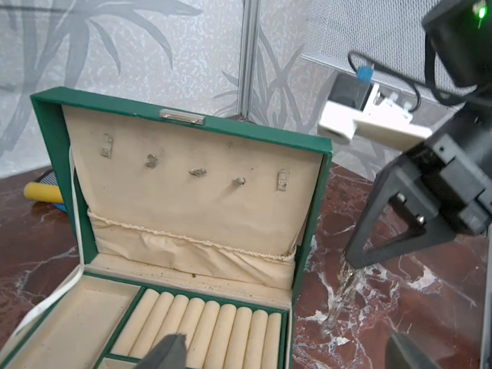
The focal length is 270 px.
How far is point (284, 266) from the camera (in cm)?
30.0
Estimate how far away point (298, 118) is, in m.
0.81
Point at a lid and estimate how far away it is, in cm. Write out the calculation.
Position in the image: (199, 193)
Endpoints: (55, 171), (316, 221)
Span in pixels = √((316 − 55)² + (221 − 171)²) = 266 px
True span ≈ 25.6 cm
Depth = focal length × true span / span in pixels = 270 × 25.6 / 266 = 26.0 cm
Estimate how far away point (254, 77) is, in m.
0.84
